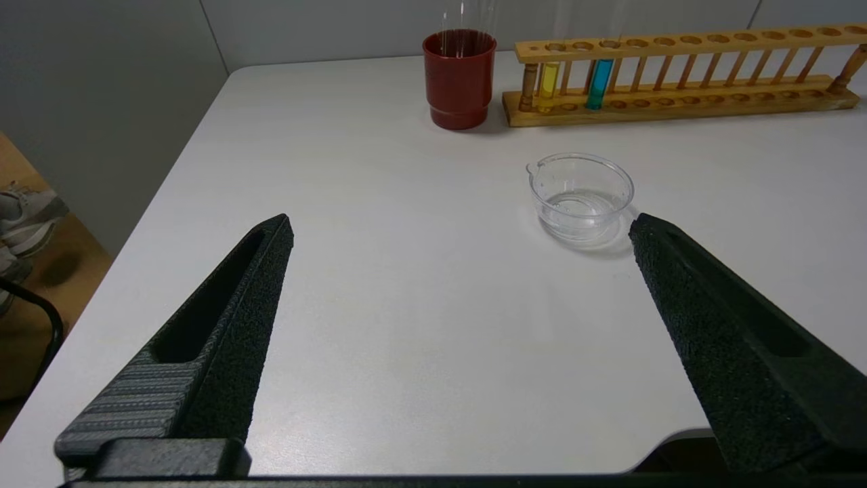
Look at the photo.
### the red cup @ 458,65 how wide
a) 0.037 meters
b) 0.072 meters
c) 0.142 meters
b

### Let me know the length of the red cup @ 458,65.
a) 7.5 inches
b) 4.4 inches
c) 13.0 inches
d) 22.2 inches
b

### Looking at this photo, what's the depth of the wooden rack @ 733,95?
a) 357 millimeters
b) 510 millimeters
b

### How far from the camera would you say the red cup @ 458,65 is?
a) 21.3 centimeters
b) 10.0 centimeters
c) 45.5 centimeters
c

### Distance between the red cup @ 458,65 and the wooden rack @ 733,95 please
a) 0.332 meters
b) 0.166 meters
a

